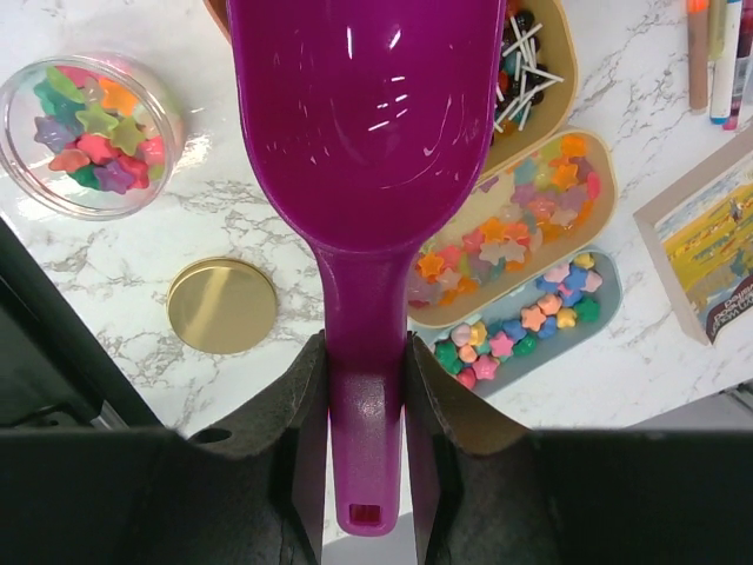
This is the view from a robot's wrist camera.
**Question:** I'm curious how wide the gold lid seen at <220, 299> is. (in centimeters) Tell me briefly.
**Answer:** 8.1 cm or so.

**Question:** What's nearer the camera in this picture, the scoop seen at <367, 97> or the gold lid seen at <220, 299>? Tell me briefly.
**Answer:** I'd say the scoop.

